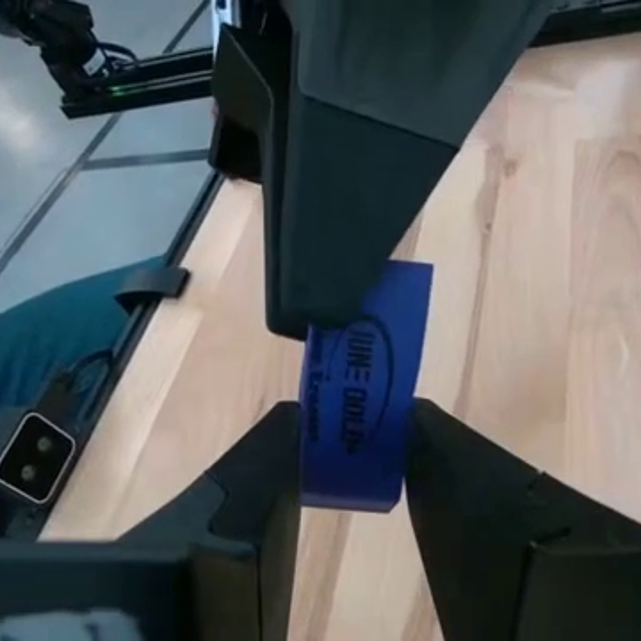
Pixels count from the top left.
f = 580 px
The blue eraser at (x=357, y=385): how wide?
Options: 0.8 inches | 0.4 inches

0.8 inches

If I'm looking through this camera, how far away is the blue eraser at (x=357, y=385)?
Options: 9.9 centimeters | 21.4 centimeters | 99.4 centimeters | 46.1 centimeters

9.9 centimeters

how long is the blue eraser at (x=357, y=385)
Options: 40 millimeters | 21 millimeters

40 millimeters

